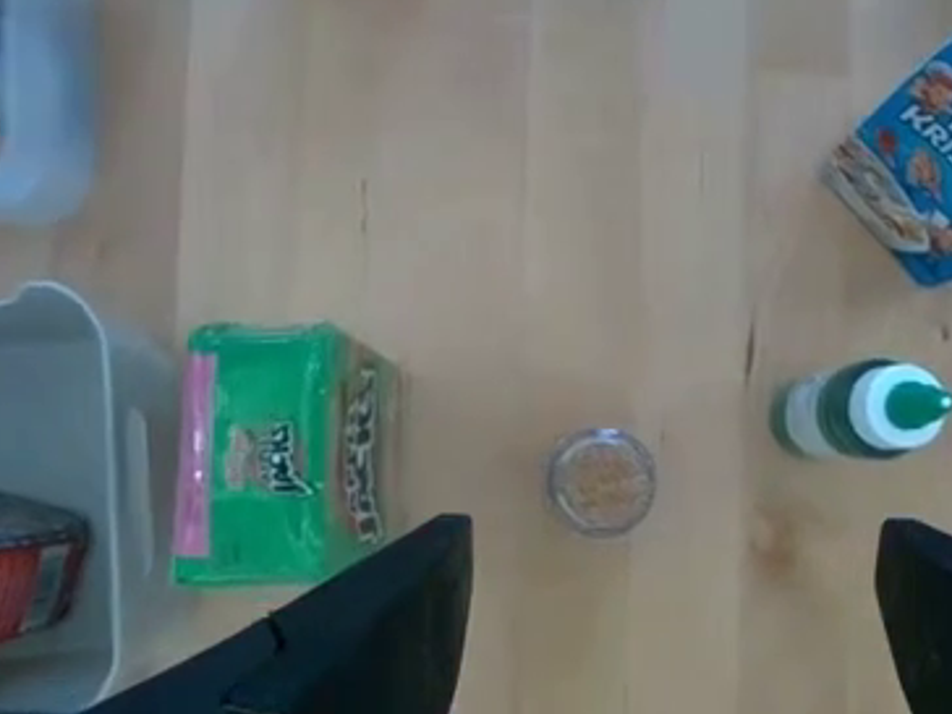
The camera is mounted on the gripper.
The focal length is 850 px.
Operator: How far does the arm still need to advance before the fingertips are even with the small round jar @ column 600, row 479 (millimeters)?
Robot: 173 millimeters
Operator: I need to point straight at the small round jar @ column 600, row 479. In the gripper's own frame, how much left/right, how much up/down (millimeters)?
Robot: 9 millimeters left and 70 millimeters down
